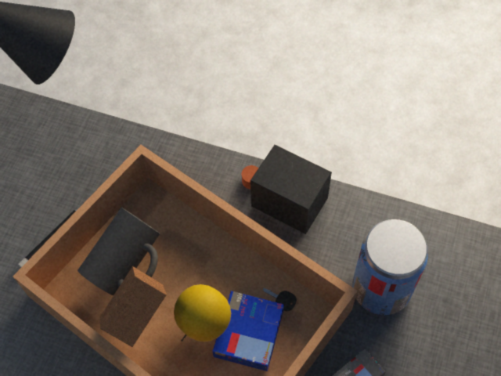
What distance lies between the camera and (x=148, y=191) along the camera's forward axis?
1.15m

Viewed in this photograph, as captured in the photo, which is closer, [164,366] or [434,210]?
[164,366]

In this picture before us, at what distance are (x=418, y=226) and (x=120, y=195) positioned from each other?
0.44 m

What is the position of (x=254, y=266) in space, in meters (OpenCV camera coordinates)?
(0.006, 0.114, 1.085)

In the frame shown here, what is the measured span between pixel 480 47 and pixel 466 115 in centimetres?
24.3

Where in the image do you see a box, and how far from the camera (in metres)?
(250, 331), 1.010 metres

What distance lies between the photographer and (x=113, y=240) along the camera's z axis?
39.69 inches

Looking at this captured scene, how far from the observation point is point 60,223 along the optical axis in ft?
3.65

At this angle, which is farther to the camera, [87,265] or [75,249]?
[75,249]

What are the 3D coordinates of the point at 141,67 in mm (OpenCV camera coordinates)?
(-309, -340, 2123)

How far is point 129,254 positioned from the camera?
1.01 meters

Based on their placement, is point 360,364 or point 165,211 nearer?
point 360,364

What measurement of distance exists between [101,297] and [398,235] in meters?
0.43

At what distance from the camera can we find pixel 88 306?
1061mm

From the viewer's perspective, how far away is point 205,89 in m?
2.08

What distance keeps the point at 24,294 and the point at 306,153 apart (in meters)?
1.05

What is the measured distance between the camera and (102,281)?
1001 mm

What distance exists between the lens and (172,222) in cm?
112.2
